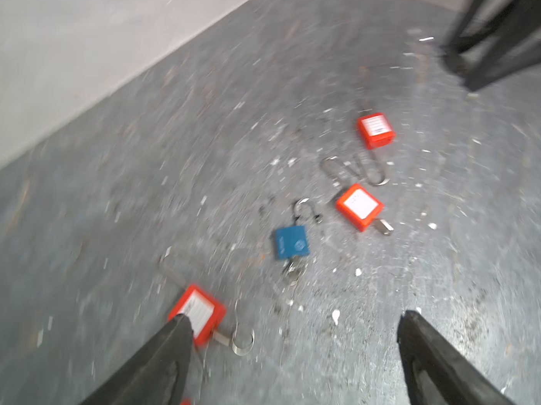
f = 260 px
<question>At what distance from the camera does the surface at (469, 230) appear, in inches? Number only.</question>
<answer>11.9</answer>
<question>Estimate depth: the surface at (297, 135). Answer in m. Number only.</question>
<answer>0.396</answer>
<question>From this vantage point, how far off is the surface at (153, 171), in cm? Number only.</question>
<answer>39.9</answer>
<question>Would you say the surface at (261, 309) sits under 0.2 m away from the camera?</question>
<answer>no</answer>
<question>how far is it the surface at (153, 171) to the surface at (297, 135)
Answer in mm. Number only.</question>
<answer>219</answer>
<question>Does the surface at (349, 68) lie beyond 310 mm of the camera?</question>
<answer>yes</answer>
